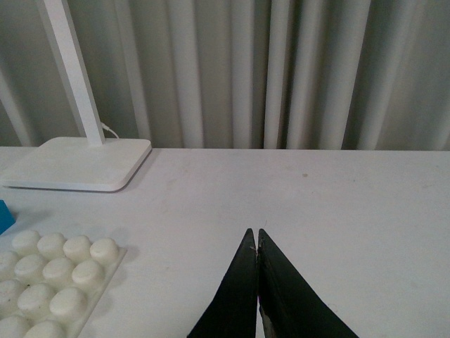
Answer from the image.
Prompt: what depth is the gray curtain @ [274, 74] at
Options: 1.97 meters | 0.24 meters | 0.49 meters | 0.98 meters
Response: 0.49 meters

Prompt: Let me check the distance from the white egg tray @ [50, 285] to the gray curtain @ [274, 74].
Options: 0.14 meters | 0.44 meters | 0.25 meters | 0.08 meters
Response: 0.44 meters

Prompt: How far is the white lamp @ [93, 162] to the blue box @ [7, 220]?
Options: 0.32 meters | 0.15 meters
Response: 0.15 meters

